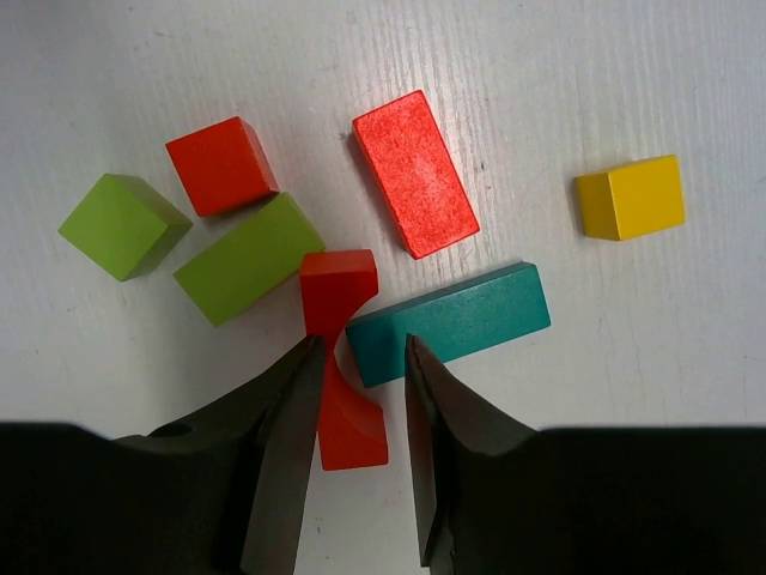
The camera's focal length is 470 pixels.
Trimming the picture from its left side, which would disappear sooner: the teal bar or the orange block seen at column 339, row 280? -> The orange block
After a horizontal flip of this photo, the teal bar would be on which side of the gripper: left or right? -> Left
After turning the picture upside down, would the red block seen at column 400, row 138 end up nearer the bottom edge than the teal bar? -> Yes
